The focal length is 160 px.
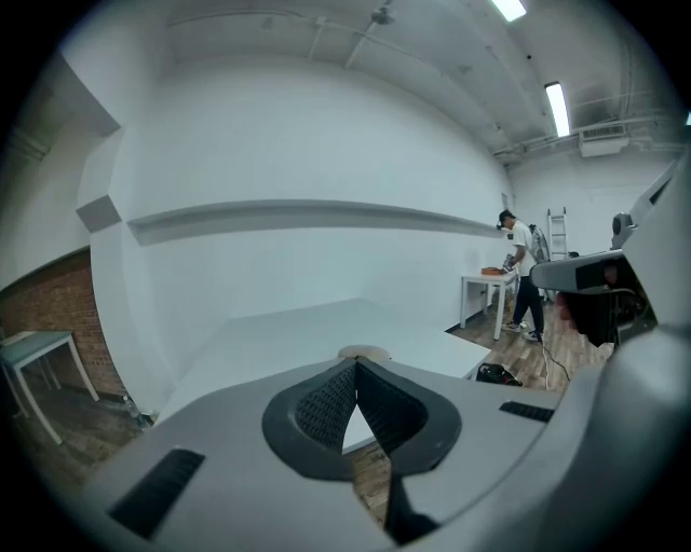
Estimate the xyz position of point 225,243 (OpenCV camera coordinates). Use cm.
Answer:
(-86.3, -23.1, 94.0)

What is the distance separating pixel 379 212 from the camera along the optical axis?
1411mm

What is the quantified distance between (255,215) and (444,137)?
2.438 m

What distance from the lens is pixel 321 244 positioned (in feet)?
4.013

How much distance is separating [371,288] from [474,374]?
104.2cm

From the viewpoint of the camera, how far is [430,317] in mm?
1826

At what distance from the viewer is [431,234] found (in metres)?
1.715

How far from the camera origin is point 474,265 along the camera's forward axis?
86.74 inches

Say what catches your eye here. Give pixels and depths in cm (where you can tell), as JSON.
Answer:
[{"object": "small white table", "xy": [489, 279], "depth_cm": 169.7}, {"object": "brick wall", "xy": [54, 322]}]

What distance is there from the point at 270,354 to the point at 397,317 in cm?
66.1

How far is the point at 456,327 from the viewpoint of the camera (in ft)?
6.943

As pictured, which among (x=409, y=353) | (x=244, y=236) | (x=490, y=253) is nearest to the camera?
(x=409, y=353)

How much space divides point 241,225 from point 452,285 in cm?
237.6

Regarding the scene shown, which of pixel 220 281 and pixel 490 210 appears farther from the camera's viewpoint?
pixel 490 210

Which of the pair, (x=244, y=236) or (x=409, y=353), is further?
(x=244, y=236)

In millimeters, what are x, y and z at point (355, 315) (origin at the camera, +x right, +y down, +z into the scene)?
(24, 234, 971)

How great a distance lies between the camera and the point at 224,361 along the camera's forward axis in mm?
514

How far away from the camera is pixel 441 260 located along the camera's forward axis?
1.819 meters
